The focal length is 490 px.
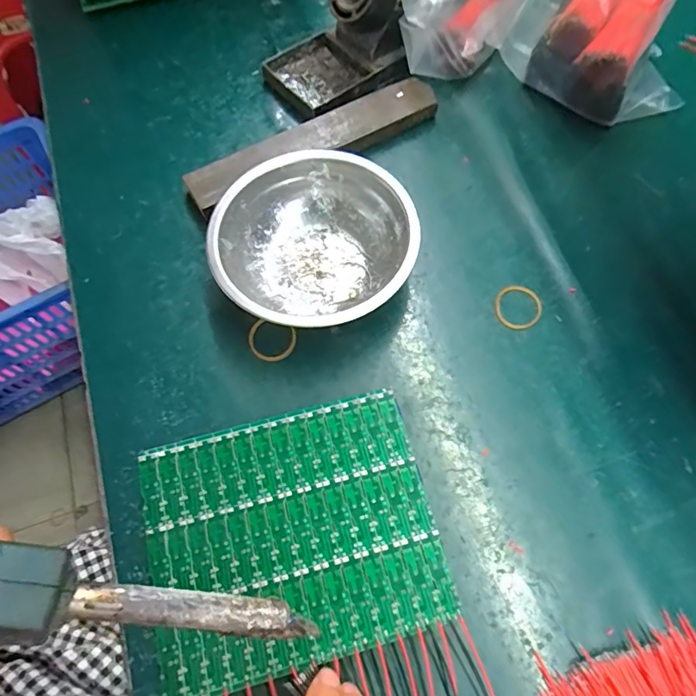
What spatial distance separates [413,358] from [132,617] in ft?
0.663

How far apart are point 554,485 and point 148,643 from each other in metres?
0.235

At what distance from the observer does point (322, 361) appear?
314 millimetres

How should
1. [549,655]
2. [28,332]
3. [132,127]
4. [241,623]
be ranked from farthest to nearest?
[28,332], [132,127], [549,655], [241,623]

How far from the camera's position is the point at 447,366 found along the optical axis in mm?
310

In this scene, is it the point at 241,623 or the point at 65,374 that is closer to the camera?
the point at 241,623

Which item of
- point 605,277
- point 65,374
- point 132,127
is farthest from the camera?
point 65,374

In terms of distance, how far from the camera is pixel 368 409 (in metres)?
0.287

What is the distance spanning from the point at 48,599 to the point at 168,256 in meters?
0.233

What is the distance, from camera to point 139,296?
329 millimetres

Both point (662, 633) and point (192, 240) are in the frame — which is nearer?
point (662, 633)

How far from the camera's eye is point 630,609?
0.257 meters

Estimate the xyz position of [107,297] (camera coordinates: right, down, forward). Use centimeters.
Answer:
(-16.3, -3.4, 33.0)

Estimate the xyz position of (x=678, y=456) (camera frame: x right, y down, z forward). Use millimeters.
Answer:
(194, 63, 286)

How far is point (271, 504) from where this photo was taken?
0.267 m

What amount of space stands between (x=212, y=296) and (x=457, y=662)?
259mm

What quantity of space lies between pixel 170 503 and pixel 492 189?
11.87 inches

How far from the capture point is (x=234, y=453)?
27.8 centimetres

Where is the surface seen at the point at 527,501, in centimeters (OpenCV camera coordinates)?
(10.3, 8.8, 27.9)

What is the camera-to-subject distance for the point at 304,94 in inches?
15.45

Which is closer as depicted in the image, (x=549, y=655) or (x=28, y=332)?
(x=549, y=655)

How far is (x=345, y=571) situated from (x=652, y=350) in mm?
233

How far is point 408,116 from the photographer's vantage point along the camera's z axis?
1.231 ft
